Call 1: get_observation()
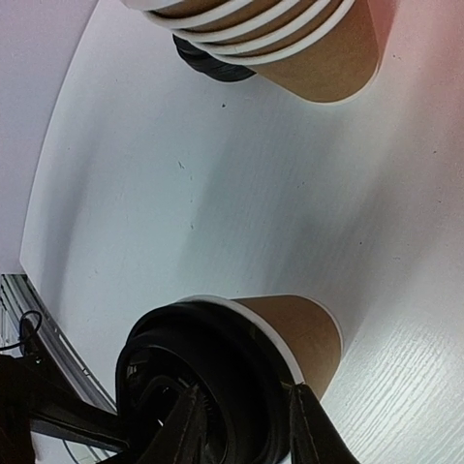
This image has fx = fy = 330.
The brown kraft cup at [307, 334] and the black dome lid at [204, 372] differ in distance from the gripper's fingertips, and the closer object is the black dome lid.
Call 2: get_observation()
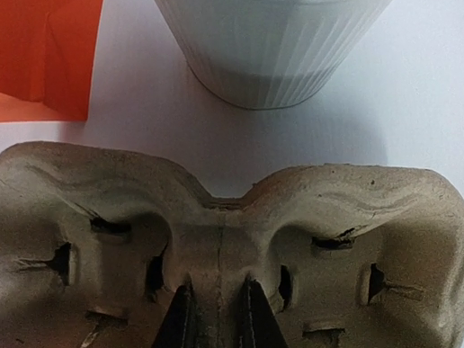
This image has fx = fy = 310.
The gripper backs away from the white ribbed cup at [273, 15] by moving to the left.
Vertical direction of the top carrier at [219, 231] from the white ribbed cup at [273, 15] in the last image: down
